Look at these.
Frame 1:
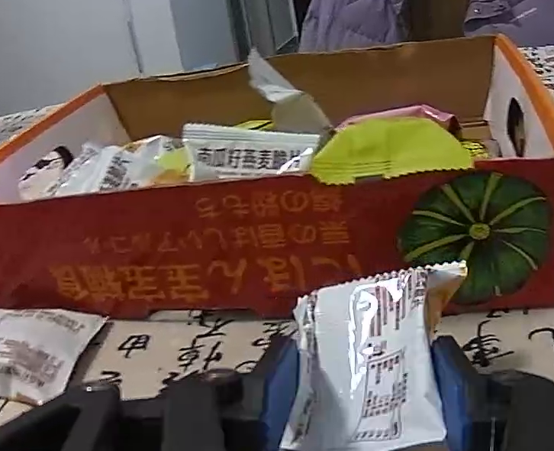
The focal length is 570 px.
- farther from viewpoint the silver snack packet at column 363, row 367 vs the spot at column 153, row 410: silver snack packet at column 363, row 367
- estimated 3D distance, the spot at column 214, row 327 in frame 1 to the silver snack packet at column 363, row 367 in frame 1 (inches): 5.3
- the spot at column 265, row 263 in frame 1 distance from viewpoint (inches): 9.2
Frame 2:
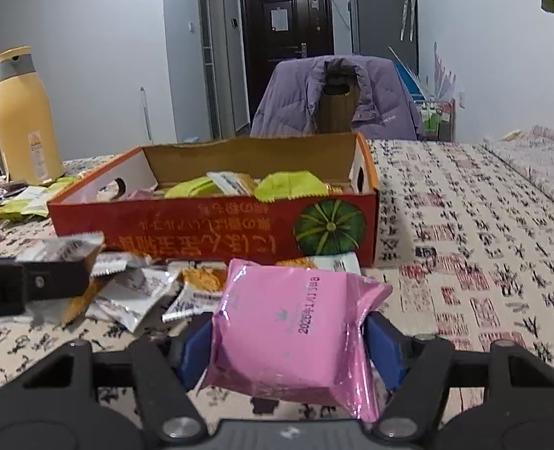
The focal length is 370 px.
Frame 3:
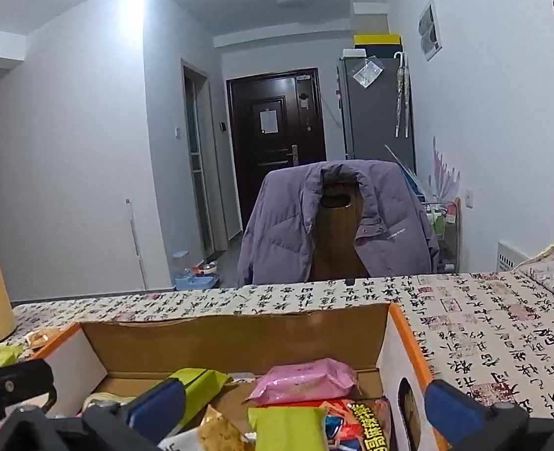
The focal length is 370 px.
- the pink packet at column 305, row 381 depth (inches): 10.4
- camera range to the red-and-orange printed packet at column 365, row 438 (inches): 7.8
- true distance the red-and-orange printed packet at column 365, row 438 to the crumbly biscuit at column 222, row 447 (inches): 3.6
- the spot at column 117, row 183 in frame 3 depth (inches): 106.7
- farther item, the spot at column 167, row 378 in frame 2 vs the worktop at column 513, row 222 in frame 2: worktop at column 513, row 222 in frame 2
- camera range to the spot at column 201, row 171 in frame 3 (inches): 152.5
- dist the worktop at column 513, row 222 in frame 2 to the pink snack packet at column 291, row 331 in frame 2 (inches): 14.1
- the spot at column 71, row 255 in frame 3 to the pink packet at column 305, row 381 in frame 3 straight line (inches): 125.2
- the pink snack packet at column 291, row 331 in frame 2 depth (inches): 5.1
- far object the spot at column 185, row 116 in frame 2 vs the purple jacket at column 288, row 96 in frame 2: spot at column 185, row 116 in frame 2
